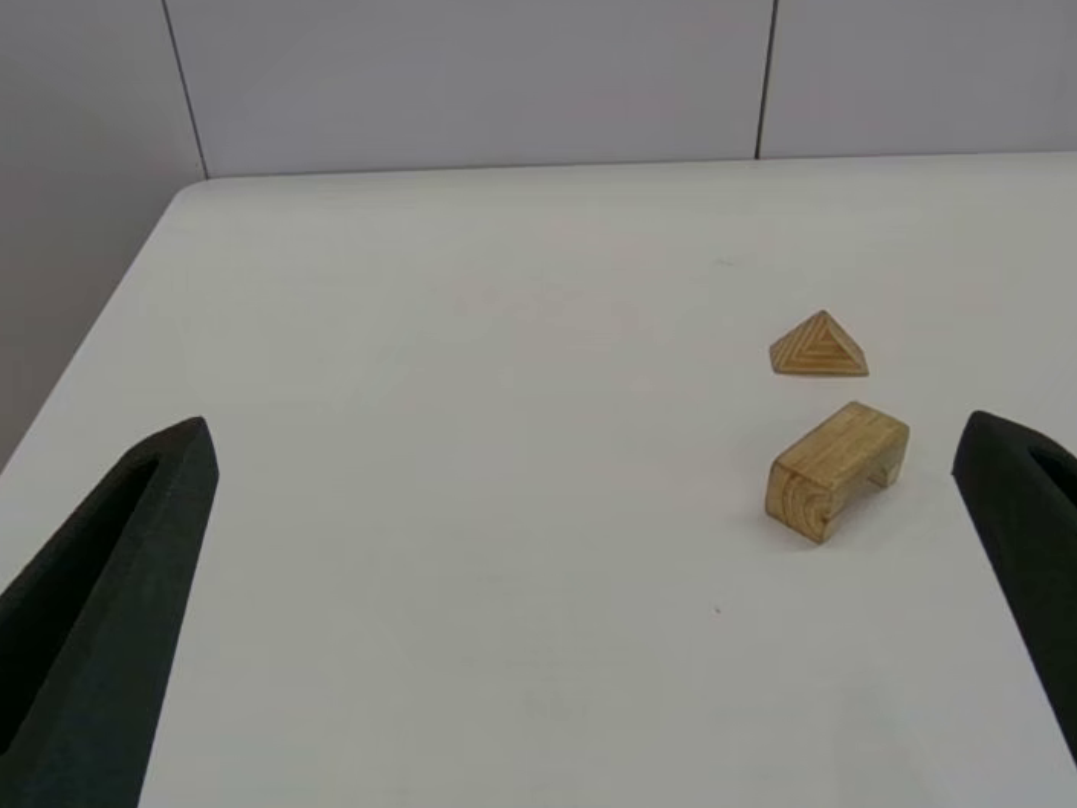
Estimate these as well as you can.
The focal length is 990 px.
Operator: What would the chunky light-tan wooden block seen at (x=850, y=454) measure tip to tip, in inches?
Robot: 2.6 in
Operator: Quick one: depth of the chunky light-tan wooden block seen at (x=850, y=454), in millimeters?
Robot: 405 mm
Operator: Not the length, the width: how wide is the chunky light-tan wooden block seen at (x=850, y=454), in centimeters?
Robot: 3.2 cm
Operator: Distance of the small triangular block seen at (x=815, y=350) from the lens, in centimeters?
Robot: 50.2 cm
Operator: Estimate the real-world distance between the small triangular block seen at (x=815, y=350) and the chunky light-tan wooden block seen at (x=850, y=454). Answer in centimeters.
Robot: 11.3 cm
